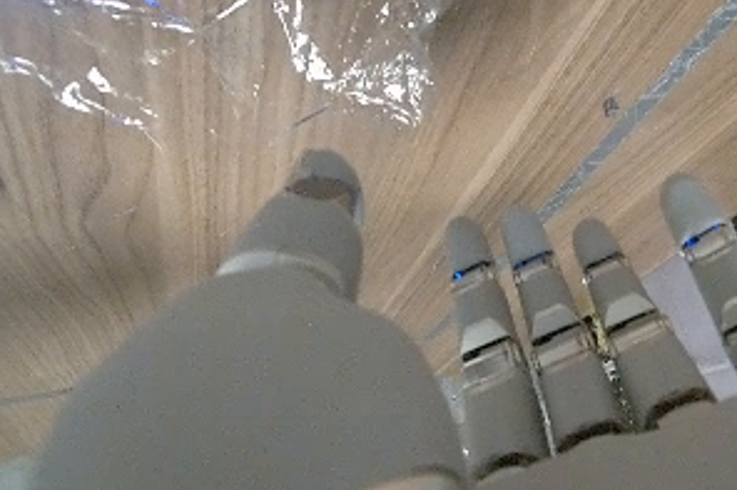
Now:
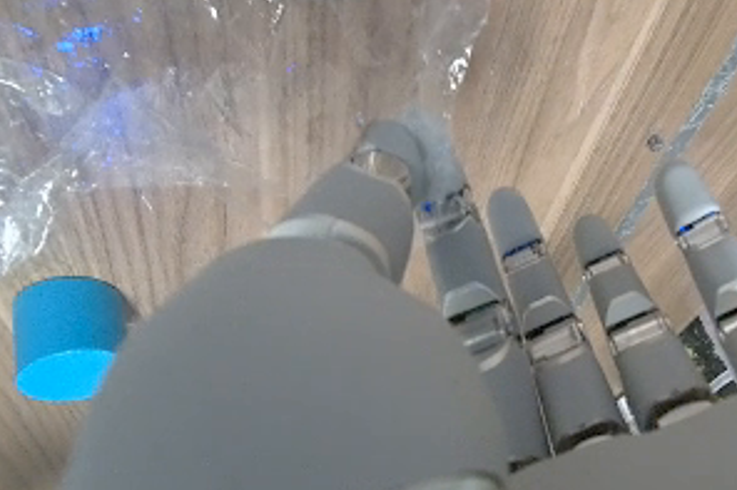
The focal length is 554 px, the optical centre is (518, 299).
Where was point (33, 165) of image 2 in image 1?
out of view
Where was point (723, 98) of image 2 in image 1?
[690, 74]
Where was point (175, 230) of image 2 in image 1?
[38, 97]
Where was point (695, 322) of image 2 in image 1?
hidden
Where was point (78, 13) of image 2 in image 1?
out of view
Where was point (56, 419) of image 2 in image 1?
out of view
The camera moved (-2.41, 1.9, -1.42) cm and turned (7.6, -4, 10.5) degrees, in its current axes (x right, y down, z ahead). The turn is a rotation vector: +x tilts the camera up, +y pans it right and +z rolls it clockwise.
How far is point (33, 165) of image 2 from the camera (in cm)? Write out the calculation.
In image 1: out of view, so can't triangulate
Depth ≈ 19.3 cm
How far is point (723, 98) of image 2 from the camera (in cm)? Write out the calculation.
In image 1: (690, 74)
Lens distortion: small, but non-square pixels can throw off triangulation
Depth ≈ 34.7 cm
